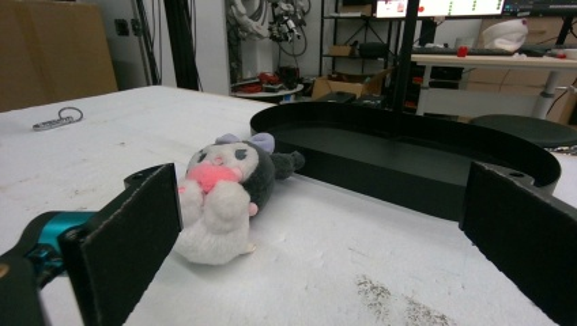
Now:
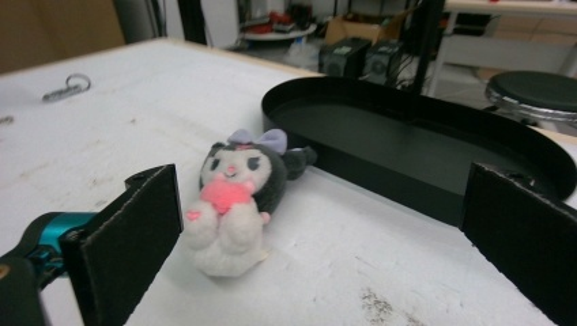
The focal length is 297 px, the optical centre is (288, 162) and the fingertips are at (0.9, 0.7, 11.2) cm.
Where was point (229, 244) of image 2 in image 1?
[213, 219]
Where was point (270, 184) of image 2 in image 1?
[257, 173]
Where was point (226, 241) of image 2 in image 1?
[211, 217]
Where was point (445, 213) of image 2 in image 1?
[441, 207]
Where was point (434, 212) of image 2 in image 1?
[429, 208]
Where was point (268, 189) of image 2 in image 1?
[256, 178]
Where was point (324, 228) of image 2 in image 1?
[314, 225]
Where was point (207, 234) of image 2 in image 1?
[191, 209]
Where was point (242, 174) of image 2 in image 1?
[230, 163]
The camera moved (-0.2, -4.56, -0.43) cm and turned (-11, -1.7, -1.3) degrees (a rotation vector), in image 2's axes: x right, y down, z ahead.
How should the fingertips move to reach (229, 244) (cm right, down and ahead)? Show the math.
In image 1: (213, 219)
Lens distortion: small
Corrected for the turn = (213, 219) rotated by (11, 1.7, 1.3) degrees = (223, 160)
Disparity in y = 160 - 244 = -84 px
Pixels from centre = 160 - 162 = -2 px
Depth = (focal length × move down - pixels from centre × move ahead) / disparity = (297 × (-4.56) - (-2) × (-0.43)) / (-84) = (-1354.32 - 0.86) / (-84) = -1355.18 / (-84) = 16.1 cm
Right of the camera = (x - centre x) × depth / focal length = (229 - 288) × 16.1 / 297 = -3.2 cm
Down from the camera = (y - centre y) × depth / focal length = (244 - 162) × 16.1 / 297 = 4.4 cm
From the fingertips = (right, down, depth) - fingertips = (-3.2, 4.4, 16.1) - (0.9, 0.7, 11.2) = (-4.1, 3.7, 4.9) cm
Between the fingers? no
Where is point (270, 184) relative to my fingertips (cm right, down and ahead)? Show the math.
In image 1: (257, 173)
Lens distortion: small
Corrected for the turn = (257, 173) rotated by (11, 1.7, 1.3) degrees = (266, 115)
Disparity in y = 115 - 184 = -69 px
Pixels from centre = 115 - 162 = -47 px
Depth = (focal length × move down - pixels from centre × move ahead) / disparity = (297 × (-4.56) - (-47) × (-0.43)) / (-69) = (-1354.32 - 20.21) / (-69) = -1374.53 / (-69) = 19.9 cm
Right of the camera = (x - centre x) × depth / focal length = (270 - 288) × 19.9 / 297 = -1.2 cm
Down from the camera = (y - centre y) × depth / focal length = (184 - 162) × 19.9 / 297 = 1.5 cm
From the fingertips = (right, down, depth) - fingertips = (-1.2, 1.5, 19.9) - (0.9, 0.7, 11.2) = (-2.1, 0.8, 8.7) cm
Between the fingers? no
